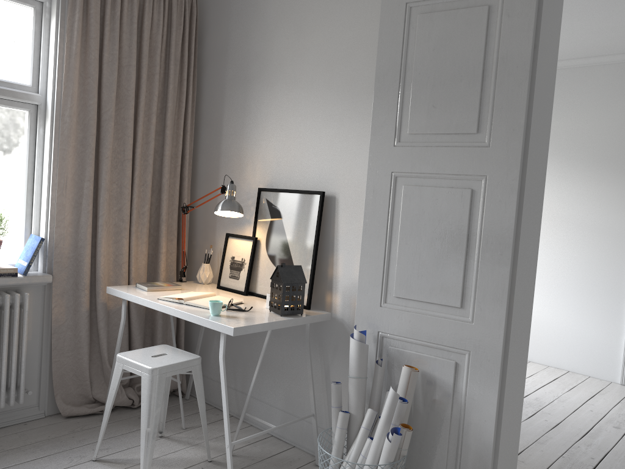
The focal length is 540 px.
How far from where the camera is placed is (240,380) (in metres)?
3.27

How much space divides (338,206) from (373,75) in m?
0.67

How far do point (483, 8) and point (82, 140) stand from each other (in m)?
2.18

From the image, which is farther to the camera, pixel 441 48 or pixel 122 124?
pixel 122 124

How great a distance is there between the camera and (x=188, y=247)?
11.9ft

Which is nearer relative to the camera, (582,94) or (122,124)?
(122,124)

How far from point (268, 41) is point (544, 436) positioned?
291 centimetres

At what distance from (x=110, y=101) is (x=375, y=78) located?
1553mm

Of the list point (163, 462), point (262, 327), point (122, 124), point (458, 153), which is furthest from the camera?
point (122, 124)

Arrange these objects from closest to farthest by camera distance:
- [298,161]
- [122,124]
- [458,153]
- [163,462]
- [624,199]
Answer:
[458,153]
[163,462]
[298,161]
[122,124]
[624,199]

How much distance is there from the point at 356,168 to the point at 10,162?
1.89 meters

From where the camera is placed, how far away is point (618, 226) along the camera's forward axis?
4.63 m

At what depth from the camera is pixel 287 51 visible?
304 centimetres

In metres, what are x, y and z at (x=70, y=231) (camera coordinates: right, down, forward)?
(-1.35, 0.00, 3.02)

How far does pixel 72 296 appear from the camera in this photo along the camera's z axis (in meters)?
3.06

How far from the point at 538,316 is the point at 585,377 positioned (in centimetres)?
65

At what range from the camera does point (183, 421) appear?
120 inches

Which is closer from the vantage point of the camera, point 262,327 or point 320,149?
point 262,327

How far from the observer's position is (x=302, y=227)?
113 inches

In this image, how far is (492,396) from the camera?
2167 millimetres

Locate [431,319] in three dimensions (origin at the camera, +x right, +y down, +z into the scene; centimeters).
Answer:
(51, 37, 230)

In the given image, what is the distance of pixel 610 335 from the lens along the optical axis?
15.3ft

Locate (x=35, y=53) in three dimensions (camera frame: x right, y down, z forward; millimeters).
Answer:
(-1521, -984, 2974)
